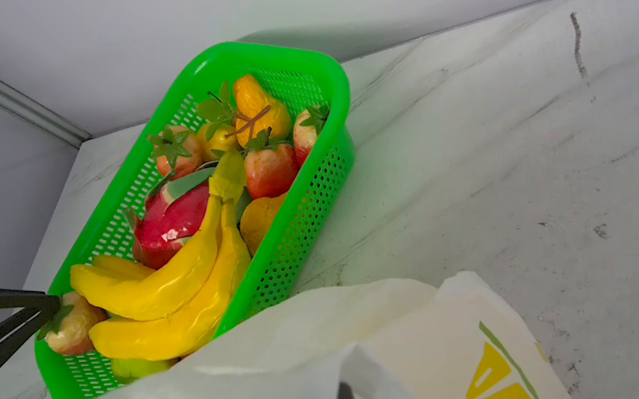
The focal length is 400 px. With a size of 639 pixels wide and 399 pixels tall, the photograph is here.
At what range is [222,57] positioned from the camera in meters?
0.462

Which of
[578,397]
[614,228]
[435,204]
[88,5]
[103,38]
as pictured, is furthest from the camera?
[103,38]

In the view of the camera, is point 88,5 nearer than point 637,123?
No

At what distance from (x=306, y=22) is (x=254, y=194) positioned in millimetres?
211

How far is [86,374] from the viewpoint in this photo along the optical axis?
0.400 metres

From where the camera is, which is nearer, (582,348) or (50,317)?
(582,348)

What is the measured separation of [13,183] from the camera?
71.7cm

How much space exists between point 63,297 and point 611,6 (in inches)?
22.92

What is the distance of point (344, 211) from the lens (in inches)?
16.03

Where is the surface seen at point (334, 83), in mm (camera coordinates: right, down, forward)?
(13, -95, 343)

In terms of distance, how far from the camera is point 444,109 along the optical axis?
1.285 feet

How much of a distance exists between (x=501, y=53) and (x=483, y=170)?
11.9cm

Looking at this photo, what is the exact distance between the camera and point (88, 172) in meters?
0.731

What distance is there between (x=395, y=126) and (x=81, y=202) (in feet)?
1.907

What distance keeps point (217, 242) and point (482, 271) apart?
0.699ft

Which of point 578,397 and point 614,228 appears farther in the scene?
point 614,228

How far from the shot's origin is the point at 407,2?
426 millimetres

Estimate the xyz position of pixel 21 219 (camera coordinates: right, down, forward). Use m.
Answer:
(-0.534, 0.031, 0.721)

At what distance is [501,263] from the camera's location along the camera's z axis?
315 mm

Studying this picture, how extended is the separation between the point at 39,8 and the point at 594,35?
0.647 metres

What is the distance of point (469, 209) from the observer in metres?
0.343

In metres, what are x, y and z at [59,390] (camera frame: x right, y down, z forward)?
(-0.236, 0.161, 0.373)

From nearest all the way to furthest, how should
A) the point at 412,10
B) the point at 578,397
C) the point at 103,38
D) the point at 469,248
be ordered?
the point at 578,397
the point at 469,248
the point at 412,10
the point at 103,38
